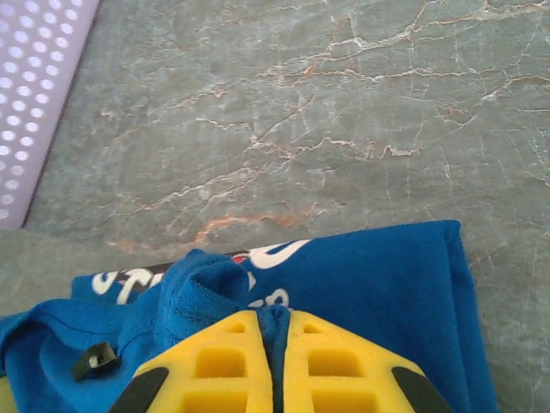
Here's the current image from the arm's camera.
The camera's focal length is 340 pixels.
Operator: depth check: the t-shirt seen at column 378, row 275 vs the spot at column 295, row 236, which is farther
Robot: the spot at column 295, row 236
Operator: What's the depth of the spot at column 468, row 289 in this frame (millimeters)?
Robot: 129 mm
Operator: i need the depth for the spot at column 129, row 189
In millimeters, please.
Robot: 261 mm
